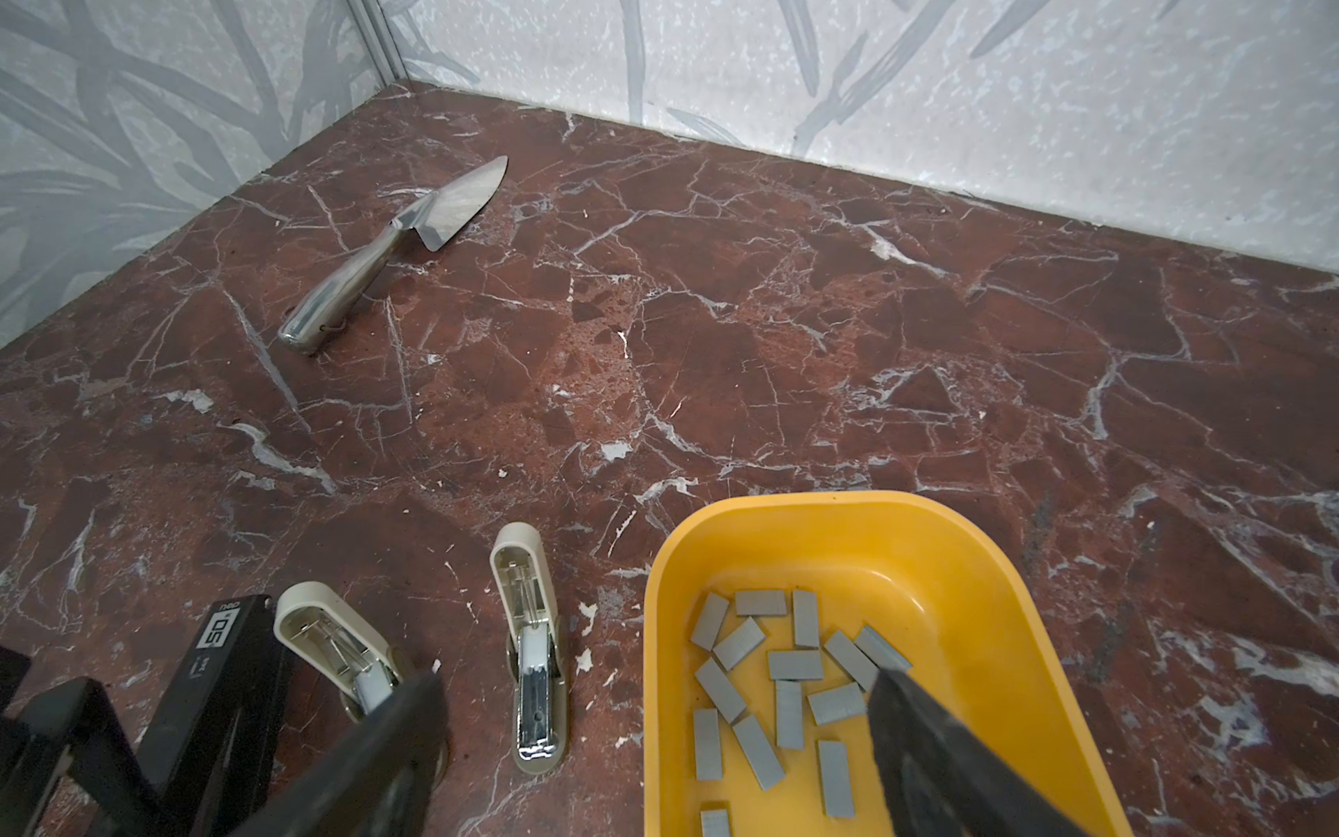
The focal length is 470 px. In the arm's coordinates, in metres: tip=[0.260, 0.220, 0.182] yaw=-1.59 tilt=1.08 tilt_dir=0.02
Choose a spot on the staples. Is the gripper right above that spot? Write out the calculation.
Staples: at (790, 667)
Going straight down, the gripper lands at: (672, 735)
Gap right in the picture ≈ 0.060 m
Gap up in the picture ≈ 0.029 m
Picture right, in the arm's axes = (cos(yaw), sin(yaw)) = (cos(-1.59), sin(-1.59)) = (-0.019, -1.000)
Picture up, in the arm's axes = (-sin(yaw), cos(yaw)) = (1.000, -0.019)
Move = gap right × picture right + gap up × picture up = 0.060 × (-0.019, -1.000) + 0.029 × (1.000, -0.019) = (0.028, -0.061) m
New position = tip + move = (0.260, 0.220) + (0.028, -0.061) = (0.288, 0.159) m
Distance to move = √(0.028² + (-0.061)²) = 0.067 m
Lined up (within 0.02 m)? 0.067 ≥ 0.02, so no
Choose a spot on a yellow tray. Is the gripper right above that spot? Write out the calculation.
Yellow tray: at (834, 499)
Going straight down, the gripper lands at: (672, 735)
Gap right in the picture ≈ 0.082 m
Gap up in the picture ≈ 0.089 m
Picture right, in the arm's axes = (cos(yaw), sin(yaw)) = (cos(-1.59), sin(-1.59)) = (-0.019, -1.000)
Picture up, in the arm's axes = (-sin(yaw), cos(yaw)) = (1.000, -0.019)
Move = gap right × picture right + gap up × picture up = 0.082 × (-0.019, -1.000) + 0.089 × (1.000, -0.019) = (0.087, -0.084) m
New position = tip + move = (0.260, 0.220) + (0.087, -0.084) = (0.347, 0.136) m
Distance to move = √(0.087² + (-0.084)²) = 0.121 m
Lined up (within 0.02 m)? 0.121 ≥ 0.02, so no
